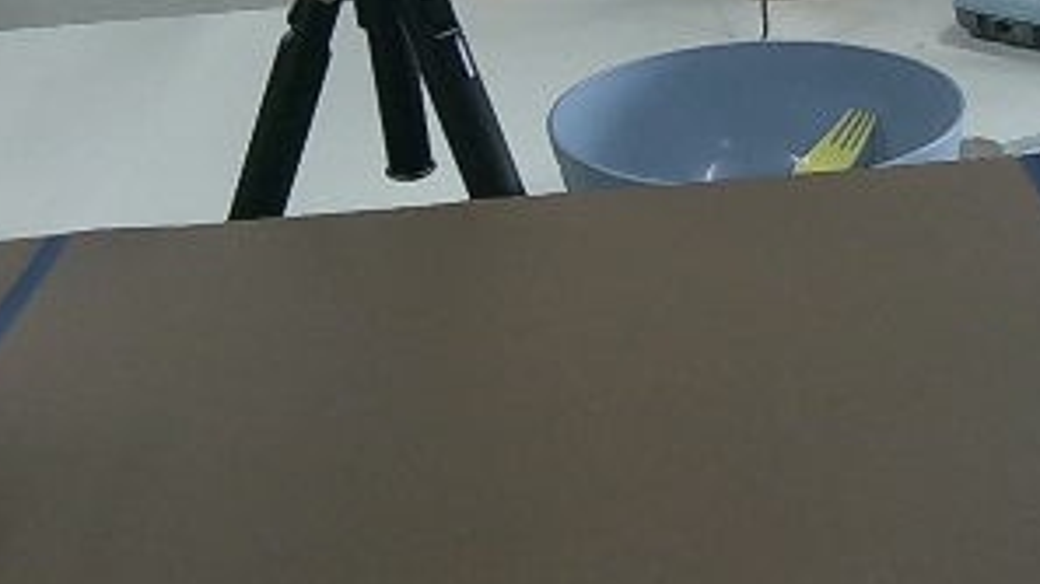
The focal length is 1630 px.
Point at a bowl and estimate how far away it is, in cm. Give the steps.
Location: (716, 110)
Edge pixels: (550, 126), (961, 93)
Size in the image = sqrt((961 - 550)^2 + (126 - 93)^2) = 412 px
Real size: about 19.5 cm
Depth = focal length * real size / size in the image = 1630 * 19.5 / 412 = 77.1 cm
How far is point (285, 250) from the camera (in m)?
0.635
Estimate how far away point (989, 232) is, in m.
0.606
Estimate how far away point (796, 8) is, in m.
1.218
